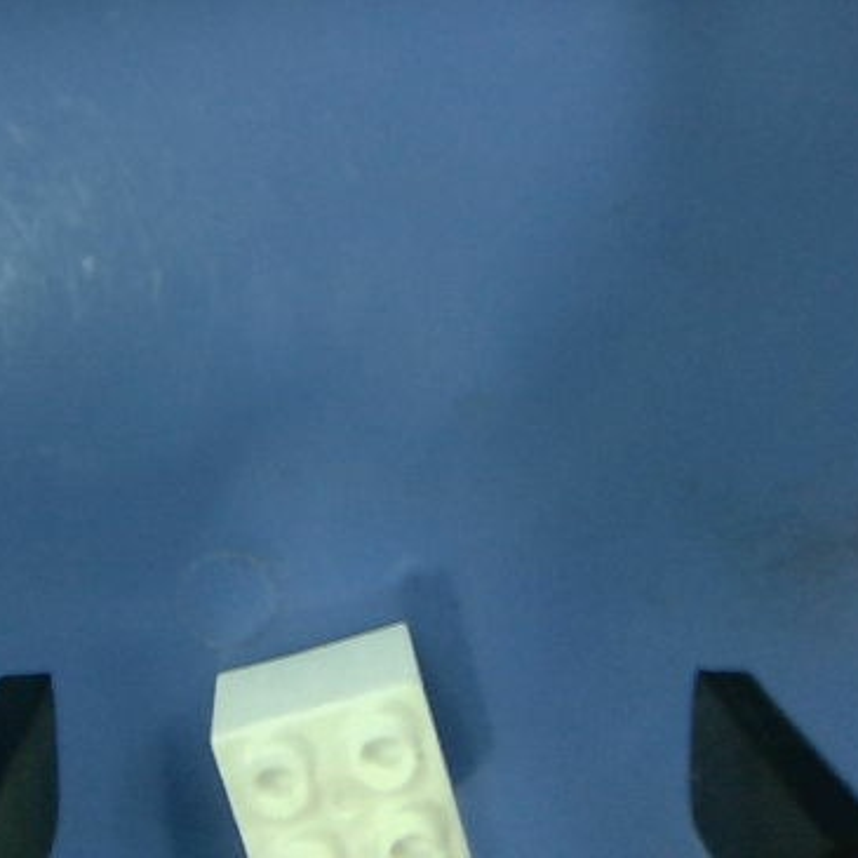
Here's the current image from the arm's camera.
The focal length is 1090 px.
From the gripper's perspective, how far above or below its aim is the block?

0.7 cm down

